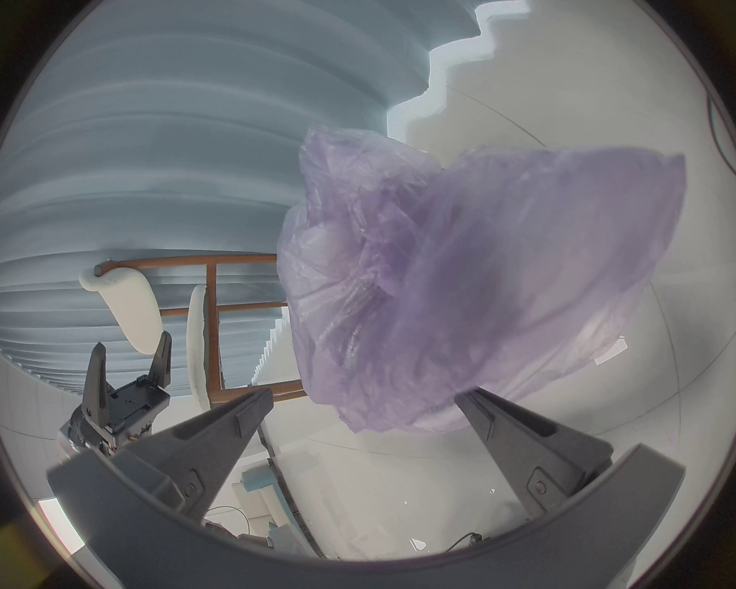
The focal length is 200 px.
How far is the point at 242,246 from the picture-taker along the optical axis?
497mm

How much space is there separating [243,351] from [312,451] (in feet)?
2.985

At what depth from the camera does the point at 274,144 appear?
1.235ft

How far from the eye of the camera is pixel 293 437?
1.296m

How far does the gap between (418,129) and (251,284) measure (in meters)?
0.793

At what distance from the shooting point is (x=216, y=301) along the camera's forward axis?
49.0cm

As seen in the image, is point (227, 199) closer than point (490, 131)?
No

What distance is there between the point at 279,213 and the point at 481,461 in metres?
0.807

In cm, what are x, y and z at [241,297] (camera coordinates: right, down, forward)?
(-54.4, 1.4, 77.9)

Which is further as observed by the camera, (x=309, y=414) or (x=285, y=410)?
(x=285, y=410)

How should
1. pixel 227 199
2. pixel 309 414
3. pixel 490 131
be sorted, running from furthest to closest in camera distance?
pixel 309 414
pixel 227 199
pixel 490 131

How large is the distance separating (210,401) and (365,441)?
1.663 ft

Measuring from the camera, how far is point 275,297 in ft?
2.917

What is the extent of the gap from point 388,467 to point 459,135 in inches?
34.92

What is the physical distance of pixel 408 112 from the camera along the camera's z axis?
1.261 ft

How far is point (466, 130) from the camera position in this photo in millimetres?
295

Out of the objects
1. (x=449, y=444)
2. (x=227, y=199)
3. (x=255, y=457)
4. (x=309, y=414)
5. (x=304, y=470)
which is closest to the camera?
(x=449, y=444)

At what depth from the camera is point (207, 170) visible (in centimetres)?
32.4

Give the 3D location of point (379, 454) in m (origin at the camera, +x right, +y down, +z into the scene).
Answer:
(0.042, 0.515, 0.535)

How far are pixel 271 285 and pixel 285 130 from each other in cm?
61.2

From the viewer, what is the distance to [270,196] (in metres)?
0.483

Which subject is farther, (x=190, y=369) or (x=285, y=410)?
(x=285, y=410)

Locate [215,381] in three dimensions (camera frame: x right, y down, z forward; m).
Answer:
(-0.333, 0.192, 0.351)
